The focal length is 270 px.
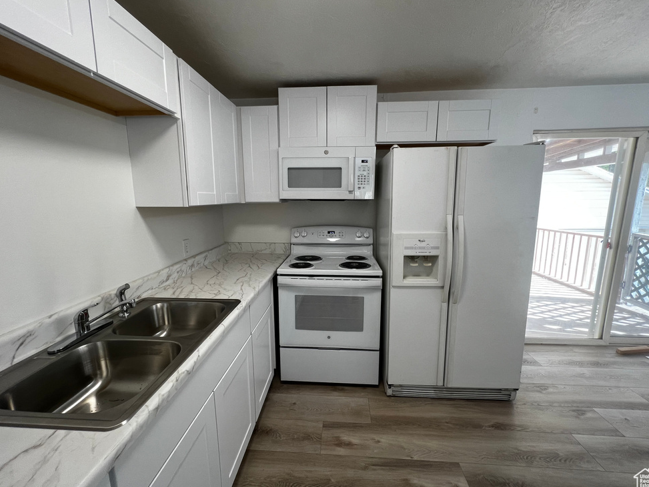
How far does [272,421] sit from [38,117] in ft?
6.54

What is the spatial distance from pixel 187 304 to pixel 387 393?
1588 millimetres

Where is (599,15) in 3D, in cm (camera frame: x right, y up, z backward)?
(147, 122, -142)

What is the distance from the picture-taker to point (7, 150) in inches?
35.1

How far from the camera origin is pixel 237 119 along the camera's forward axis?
2172mm

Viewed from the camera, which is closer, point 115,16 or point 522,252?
point 115,16

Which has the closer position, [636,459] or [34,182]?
[34,182]

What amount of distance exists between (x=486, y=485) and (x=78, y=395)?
1940 millimetres

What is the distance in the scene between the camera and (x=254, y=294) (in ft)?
5.08

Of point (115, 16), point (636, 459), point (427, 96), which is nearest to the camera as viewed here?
point (115, 16)

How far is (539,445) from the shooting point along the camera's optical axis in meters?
1.64

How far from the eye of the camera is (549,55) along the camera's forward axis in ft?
5.97

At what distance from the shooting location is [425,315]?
1.92 metres

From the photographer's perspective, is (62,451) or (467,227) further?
(467,227)

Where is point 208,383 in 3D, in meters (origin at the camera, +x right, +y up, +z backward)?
(-0.46, -0.55, -1.04)

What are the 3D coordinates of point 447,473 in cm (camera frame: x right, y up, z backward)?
(67, -126, -147)

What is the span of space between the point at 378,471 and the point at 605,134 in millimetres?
3314

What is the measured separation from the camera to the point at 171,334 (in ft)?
4.65

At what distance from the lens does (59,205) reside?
1065 millimetres

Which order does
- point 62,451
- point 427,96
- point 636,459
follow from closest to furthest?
point 62,451 → point 636,459 → point 427,96

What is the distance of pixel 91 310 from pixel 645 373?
13.2 ft

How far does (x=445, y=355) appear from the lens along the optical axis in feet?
6.40

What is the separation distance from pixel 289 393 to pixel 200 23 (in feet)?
8.11
